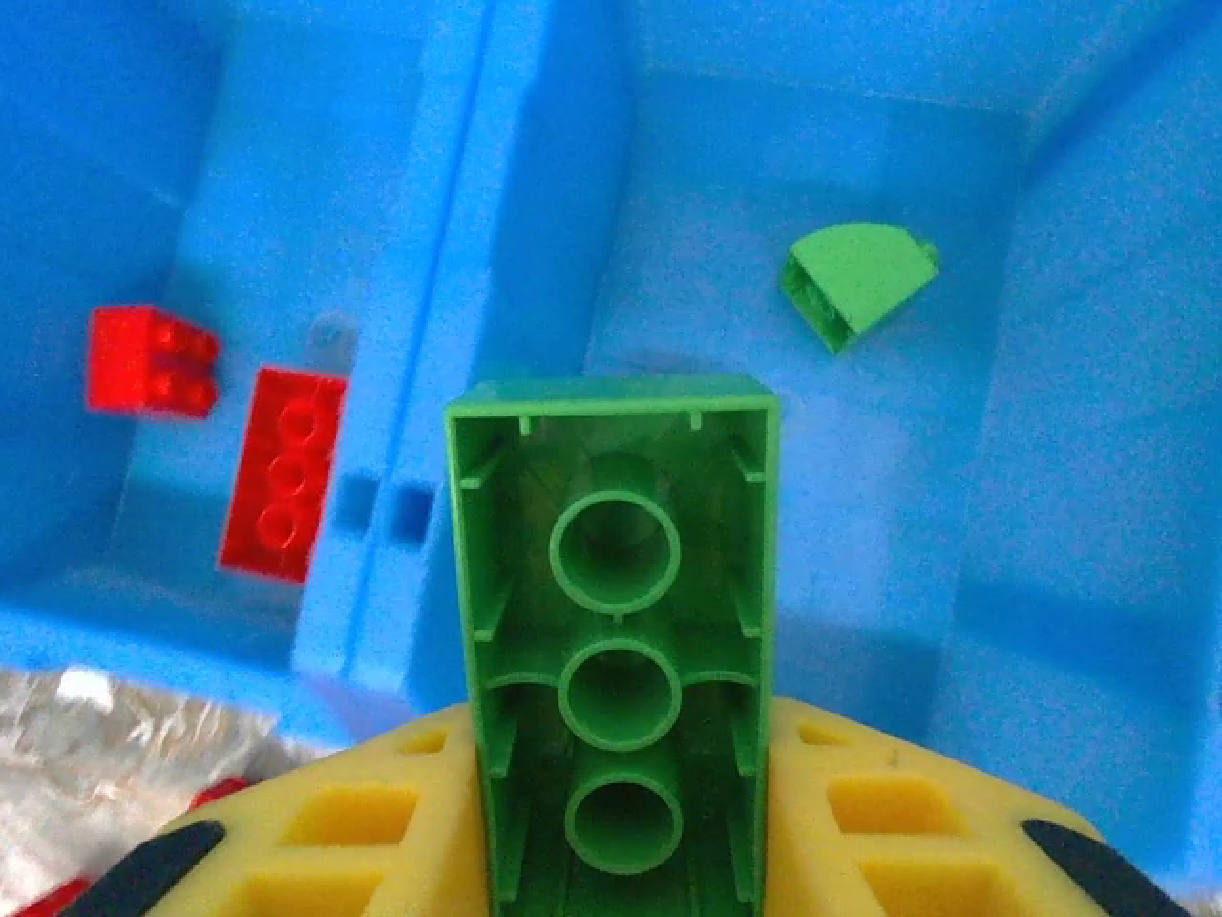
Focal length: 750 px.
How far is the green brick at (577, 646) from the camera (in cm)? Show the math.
Real size ≈ 3.1 cm
Endpoints: (466, 646), (770, 646)
Size in pixels = 770 - 466 = 304 px
Distance from the camera = focal length * real size / size in pixels = 750 * 3.1 / 304 = 7.6 cm
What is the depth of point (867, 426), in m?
0.233
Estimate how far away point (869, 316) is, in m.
0.205
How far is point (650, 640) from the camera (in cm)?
7.7
